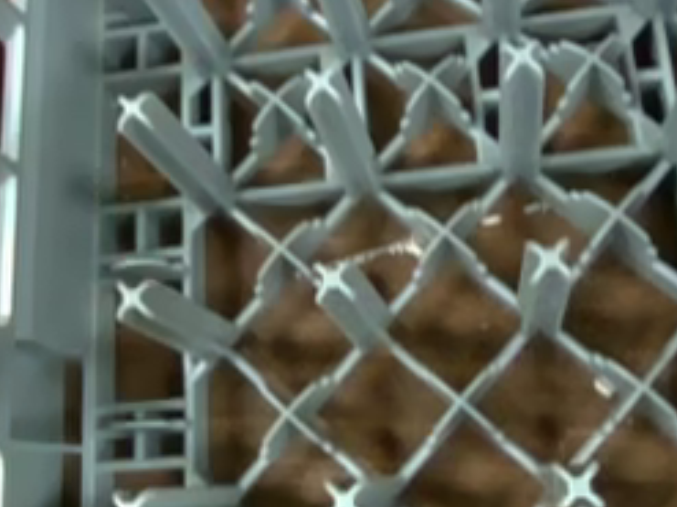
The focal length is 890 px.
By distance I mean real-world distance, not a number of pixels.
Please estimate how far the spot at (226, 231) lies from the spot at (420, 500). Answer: Roughly 11.4cm in a straight line.
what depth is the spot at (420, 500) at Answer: It's about 28.9cm away.
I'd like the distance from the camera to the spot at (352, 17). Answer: 29.7cm or so.
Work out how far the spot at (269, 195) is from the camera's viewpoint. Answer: That's 31.4cm.
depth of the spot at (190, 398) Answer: It's roughly 29.7cm from the lens.
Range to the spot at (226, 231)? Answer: Looks like 32.0cm.
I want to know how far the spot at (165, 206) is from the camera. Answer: I'd estimate 31.7cm.
